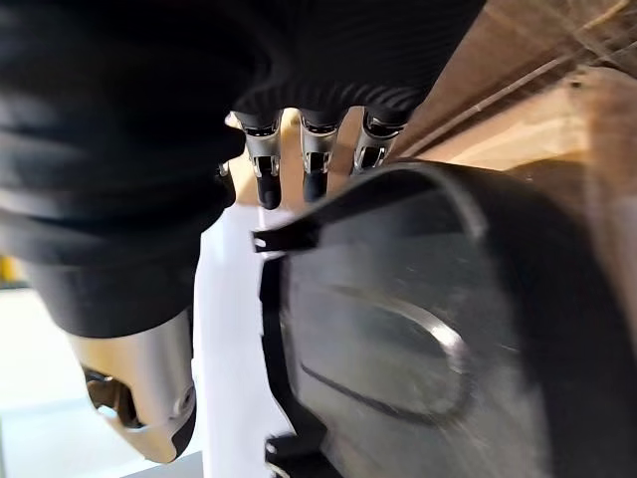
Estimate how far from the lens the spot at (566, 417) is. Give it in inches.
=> approx. 3.8 inches
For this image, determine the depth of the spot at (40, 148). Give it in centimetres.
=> approx. 4.6 centimetres
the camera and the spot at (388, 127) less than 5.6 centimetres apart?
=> nope
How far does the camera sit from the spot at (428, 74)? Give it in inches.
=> approx. 2.9 inches
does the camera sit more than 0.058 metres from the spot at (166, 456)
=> yep
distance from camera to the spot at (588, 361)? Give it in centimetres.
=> approx. 10.0 centimetres
